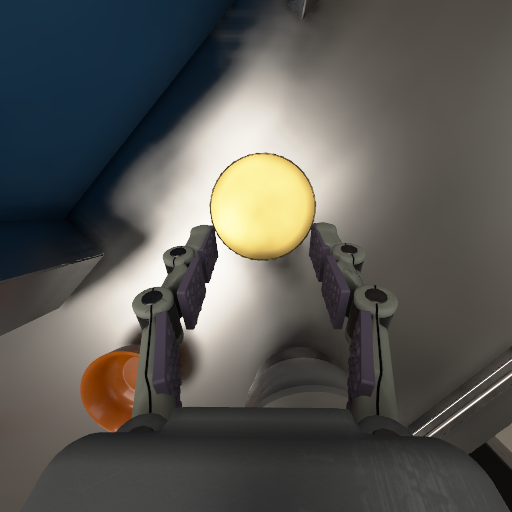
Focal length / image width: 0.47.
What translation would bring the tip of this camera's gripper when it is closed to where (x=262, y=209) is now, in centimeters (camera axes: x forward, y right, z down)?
(0.4, 0.0, -2.6)

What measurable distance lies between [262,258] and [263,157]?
2.23 inches

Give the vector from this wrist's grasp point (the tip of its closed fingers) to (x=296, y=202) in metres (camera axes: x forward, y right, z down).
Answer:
(0.003, 0.019, -0.030)

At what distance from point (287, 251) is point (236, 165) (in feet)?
0.186

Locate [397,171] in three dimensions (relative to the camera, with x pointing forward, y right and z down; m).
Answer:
(0.226, 0.127, -0.076)

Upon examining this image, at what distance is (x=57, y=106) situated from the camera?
0.502 feet

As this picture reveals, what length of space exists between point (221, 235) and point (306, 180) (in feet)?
0.188

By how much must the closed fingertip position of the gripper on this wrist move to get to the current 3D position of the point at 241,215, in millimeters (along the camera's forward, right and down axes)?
(5, -12, -23)

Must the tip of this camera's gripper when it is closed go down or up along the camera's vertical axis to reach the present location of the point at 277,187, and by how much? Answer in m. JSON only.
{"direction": "up", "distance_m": 0.038}

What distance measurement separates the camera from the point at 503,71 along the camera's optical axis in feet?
0.686

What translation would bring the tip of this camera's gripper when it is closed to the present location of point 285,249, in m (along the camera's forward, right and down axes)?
(0.008, 0.013, -0.003)

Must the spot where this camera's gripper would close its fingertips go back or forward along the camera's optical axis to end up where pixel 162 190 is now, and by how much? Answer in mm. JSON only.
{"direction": "forward", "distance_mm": 96}

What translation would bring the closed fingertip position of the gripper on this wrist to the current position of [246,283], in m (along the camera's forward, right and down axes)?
(0.110, -0.013, 0.028)

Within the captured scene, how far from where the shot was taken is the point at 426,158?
0.223 meters

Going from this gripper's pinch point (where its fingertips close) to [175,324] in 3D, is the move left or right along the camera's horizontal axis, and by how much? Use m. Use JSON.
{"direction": "left", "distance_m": 0.036}

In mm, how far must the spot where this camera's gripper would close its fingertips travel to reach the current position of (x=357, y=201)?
137

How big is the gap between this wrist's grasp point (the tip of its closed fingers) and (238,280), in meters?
0.114

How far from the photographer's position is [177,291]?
0.327ft

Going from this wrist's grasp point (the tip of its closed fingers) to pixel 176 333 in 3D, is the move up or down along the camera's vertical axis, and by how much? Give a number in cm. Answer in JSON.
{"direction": "down", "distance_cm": 3.2}

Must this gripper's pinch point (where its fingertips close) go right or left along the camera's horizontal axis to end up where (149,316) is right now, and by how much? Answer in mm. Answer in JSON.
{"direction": "left", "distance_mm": 42}
